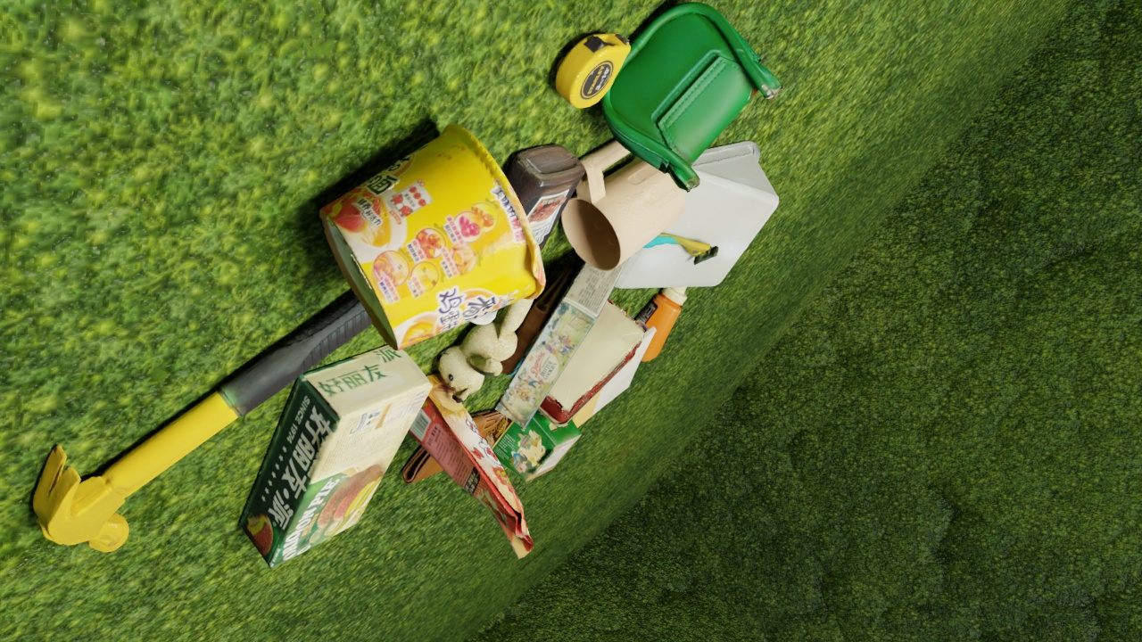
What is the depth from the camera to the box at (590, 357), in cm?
109.6
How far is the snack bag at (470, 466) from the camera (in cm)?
88.6
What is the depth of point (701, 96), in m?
0.66
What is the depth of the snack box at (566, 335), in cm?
93.6
